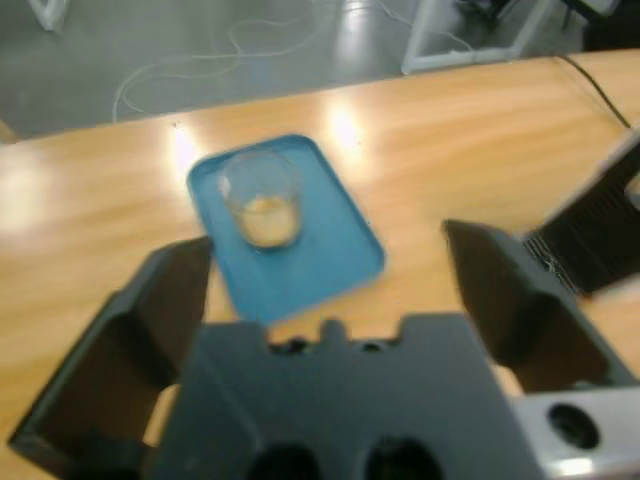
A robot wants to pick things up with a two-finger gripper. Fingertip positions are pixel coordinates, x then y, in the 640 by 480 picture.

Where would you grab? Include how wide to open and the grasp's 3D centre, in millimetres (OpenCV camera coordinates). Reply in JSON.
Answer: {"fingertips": [[218, 198], [305, 195]], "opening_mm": 90, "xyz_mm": [-67, -64, 308]}

